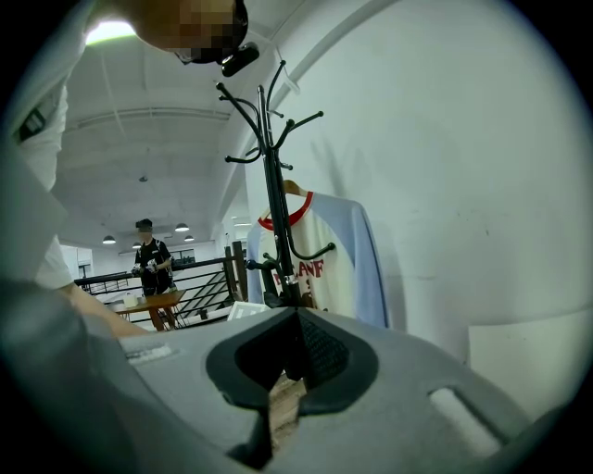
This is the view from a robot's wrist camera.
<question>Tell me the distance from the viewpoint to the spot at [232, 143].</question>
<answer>~1.84 meters</answer>
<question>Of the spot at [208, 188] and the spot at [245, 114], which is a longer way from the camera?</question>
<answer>The spot at [208, 188]</answer>
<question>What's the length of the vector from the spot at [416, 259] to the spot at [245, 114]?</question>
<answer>~0.69 meters</answer>
